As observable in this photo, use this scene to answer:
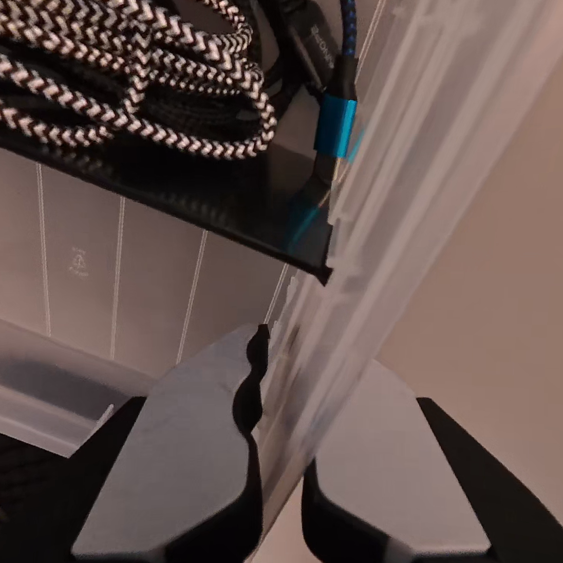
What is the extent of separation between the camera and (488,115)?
49mm

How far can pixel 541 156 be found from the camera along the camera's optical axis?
13.7 centimetres

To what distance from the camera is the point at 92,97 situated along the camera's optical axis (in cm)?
8.4

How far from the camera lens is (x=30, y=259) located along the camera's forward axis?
19.6 cm

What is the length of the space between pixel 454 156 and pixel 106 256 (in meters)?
0.166

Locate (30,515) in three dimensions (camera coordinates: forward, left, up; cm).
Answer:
(6.4, 4.2, -3.9)

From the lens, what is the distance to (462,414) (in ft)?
0.611

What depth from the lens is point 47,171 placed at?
0.174m

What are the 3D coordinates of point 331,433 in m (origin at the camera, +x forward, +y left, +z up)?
(0.081, -0.010, -0.032)

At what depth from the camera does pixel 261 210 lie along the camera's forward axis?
0.094 m

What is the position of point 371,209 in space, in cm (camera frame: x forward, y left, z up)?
(7.4, -1.6, 1.1)

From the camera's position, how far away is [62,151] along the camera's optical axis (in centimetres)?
8.3

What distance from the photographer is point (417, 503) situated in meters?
0.065
